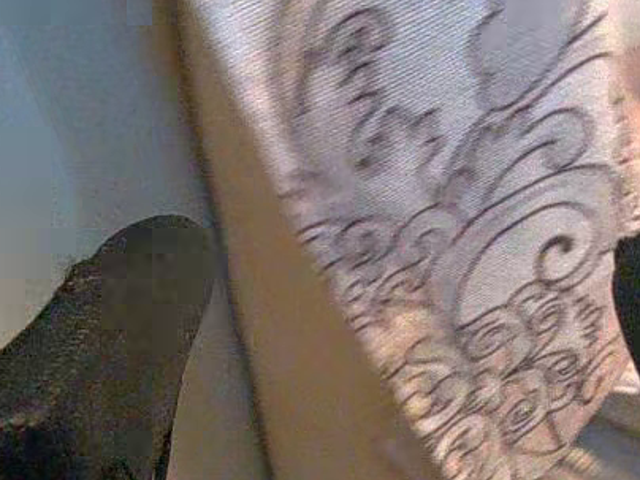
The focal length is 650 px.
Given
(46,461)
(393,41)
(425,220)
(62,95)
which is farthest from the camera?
(62,95)

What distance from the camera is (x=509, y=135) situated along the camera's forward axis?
0.626 ft

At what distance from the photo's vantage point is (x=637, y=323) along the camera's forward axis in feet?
0.300

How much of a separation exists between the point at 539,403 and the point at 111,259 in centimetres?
21.7

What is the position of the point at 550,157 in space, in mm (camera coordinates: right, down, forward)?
(73, -26, 201)

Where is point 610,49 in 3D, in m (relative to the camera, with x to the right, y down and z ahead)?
(0.091, -0.059, 0.195)

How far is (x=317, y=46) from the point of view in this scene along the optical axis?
16.3 cm

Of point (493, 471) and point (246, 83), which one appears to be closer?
point (246, 83)

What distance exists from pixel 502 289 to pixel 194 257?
0.149m

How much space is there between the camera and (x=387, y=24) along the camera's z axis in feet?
0.533

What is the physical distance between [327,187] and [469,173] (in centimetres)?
4.4

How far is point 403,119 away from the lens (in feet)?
0.580

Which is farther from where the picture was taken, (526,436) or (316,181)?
(526,436)

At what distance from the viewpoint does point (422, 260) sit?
8.03 inches

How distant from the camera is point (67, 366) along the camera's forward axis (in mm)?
66

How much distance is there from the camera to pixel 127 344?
74mm

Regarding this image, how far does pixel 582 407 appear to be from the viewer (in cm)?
27.3

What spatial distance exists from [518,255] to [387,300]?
4.9cm

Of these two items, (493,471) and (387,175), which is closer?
(387,175)

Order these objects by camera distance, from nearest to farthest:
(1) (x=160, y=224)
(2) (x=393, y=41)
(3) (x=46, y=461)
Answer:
1. (3) (x=46, y=461)
2. (1) (x=160, y=224)
3. (2) (x=393, y=41)

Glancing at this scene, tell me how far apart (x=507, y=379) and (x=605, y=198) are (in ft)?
0.249

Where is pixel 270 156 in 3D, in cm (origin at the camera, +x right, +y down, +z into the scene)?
(-1.3, -2.3, 17.7)

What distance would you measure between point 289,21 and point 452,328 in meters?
0.117
